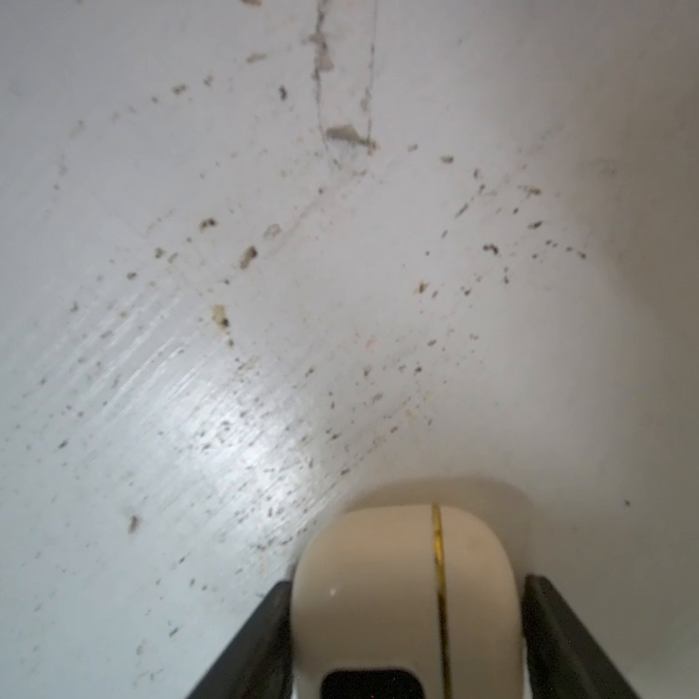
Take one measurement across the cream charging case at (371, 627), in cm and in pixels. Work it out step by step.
True size: about 4.3 cm
Edges: (291, 627), (520, 627)
Size in pixels = 520 - 291 = 229 px
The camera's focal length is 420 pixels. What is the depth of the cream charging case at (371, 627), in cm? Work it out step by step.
Distance = focal length * true size / size in pixels = 420 * 4.3 / 229 = 7.9 cm
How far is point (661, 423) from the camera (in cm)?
9.2
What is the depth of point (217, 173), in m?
0.09
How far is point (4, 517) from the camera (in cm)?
9.5
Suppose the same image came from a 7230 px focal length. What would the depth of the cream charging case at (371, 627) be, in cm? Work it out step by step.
Distance = focal length * true size / size in pixels = 7230 * 4.3 / 229 = 135.8 cm
